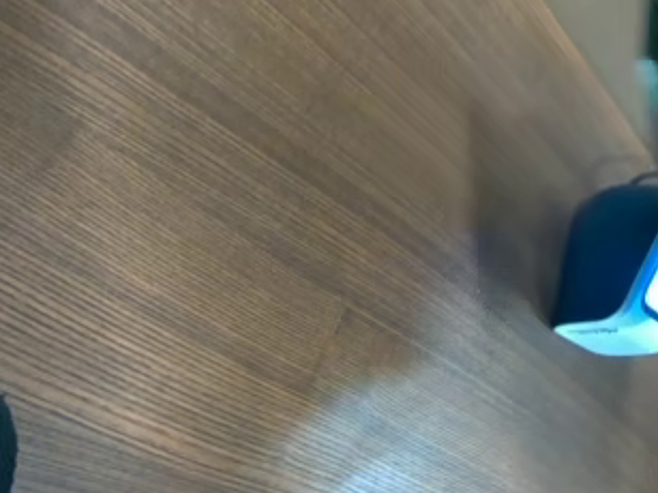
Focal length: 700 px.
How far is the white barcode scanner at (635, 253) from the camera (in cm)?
50.7
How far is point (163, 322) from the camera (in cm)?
29.3
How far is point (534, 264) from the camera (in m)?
0.489
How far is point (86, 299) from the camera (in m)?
0.271
